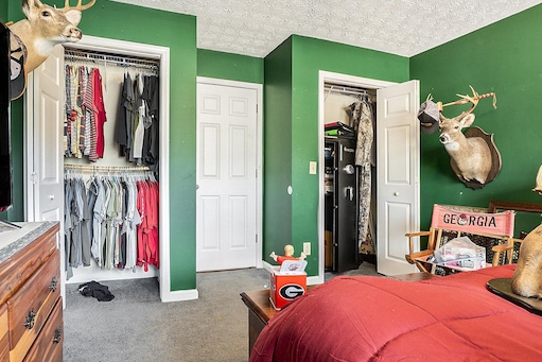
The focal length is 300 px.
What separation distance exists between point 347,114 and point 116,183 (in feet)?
9.90

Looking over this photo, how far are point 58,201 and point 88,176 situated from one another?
66 centimetres

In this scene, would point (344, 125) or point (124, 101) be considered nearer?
point (124, 101)

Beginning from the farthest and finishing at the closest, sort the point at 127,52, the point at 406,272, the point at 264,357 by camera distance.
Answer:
the point at 406,272
the point at 127,52
the point at 264,357

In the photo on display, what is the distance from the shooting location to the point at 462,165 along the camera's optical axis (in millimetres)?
2963

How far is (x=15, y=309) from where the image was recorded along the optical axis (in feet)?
2.55

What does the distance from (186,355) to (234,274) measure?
1.65 m

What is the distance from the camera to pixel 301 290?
4.16ft

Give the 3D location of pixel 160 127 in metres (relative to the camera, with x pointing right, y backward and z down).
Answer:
(-0.99, -2.65, -0.47)

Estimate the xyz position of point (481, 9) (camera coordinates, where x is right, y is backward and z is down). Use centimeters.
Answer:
(180, -273, -148)

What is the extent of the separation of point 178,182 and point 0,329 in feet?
6.76

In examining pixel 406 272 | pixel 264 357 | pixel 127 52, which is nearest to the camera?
pixel 264 357

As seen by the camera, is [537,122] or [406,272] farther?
[406,272]

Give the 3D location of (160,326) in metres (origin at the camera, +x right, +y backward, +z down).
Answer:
(-0.82, -2.20, 1.07)

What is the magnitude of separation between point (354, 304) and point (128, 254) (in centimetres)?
271

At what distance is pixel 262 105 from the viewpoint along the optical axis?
3.80 m

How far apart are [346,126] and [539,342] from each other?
3293 mm

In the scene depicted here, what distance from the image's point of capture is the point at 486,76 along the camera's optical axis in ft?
9.89

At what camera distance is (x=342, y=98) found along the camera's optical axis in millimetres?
4175

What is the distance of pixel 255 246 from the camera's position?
3.80m

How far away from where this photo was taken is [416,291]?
2.77ft

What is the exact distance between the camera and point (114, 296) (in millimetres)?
2670

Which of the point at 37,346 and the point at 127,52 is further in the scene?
the point at 127,52
